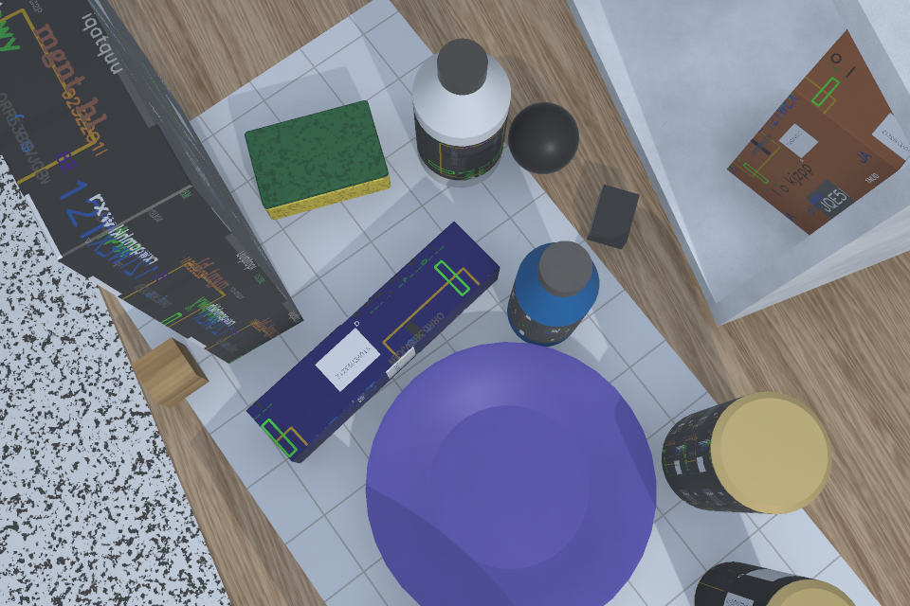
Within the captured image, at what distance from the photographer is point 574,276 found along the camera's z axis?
0.490 meters

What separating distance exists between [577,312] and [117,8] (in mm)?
425

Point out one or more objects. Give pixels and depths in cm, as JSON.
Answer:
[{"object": "plate", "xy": [511, 482], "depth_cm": 58.2}, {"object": "ball", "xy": [543, 138], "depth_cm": 58.9}]

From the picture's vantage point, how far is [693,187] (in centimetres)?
61.8

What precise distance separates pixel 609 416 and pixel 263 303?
23.7cm

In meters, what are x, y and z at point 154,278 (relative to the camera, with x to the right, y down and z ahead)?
(-0.139, -0.011, 0.404)

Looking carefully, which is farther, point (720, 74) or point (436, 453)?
point (720, 74)

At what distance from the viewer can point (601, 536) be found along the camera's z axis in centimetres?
56.9

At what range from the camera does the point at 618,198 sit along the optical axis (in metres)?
0.609

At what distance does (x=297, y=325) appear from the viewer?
609 mm

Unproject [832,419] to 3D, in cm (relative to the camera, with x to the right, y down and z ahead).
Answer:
(25.9, 8.0, 59.7)

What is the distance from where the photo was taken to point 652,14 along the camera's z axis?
64.7 centimetres

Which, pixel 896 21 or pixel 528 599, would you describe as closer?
pixel 896 21

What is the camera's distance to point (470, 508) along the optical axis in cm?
57.9

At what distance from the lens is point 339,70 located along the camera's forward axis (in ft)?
2.136

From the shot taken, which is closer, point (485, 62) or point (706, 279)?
point (485, 62)

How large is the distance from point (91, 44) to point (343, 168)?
0.836ft

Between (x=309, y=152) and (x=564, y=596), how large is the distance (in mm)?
341
